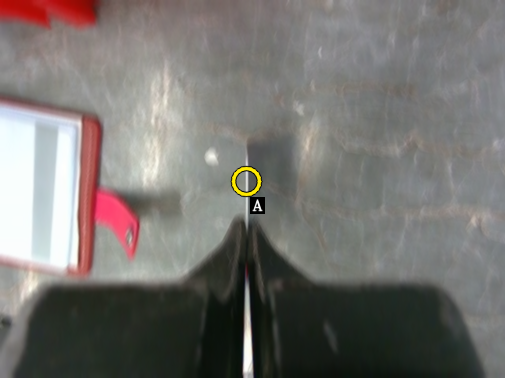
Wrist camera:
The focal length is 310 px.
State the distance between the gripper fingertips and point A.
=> roughly 0.039m
